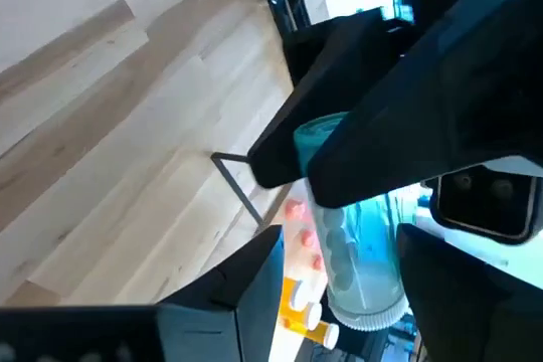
the white cap located at (331, 337) ahead of fingertips along the gripper's axis (m): 0.190
up/down move to align with the white cap located at (331, 337) (tool frame) (m; count down as positive): 0.242
